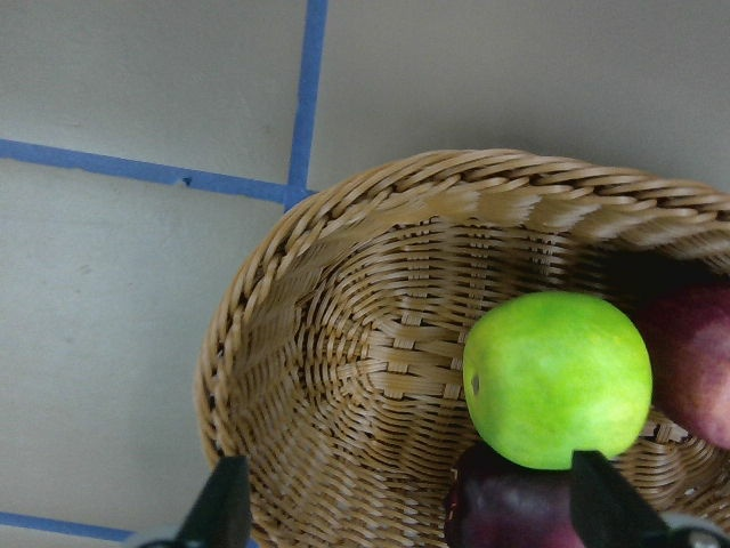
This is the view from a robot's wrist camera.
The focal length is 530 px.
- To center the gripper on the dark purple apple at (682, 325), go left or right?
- Right, judging by the image.
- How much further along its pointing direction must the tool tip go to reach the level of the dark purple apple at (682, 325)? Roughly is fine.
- Around 9 cm forward.
